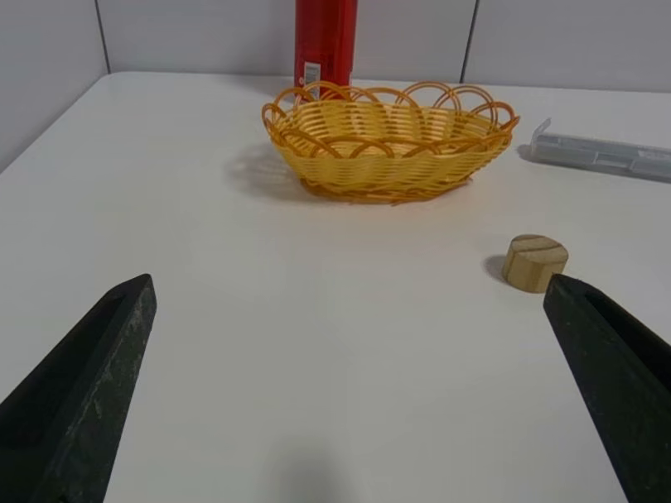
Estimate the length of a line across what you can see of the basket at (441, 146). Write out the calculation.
Physical size ≈ 16.3 cm
Edges: (271, 141), (509, 143)
Size in pixels = sqrt((509 - 271)^2 + (143 - 141)^2) = 238 px
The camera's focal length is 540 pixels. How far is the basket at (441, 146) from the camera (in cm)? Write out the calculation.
Distance = focal length * physical size / size in pixels = 540 * 16.3 / 238 = 37.0 cm
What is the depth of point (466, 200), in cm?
38.5
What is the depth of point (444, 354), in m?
0.265
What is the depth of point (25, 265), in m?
0.316
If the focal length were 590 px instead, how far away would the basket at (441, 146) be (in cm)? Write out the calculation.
Distance = focal length * physical size / size in pixels = 590 * 16.3 / 238 = 40.4 cm
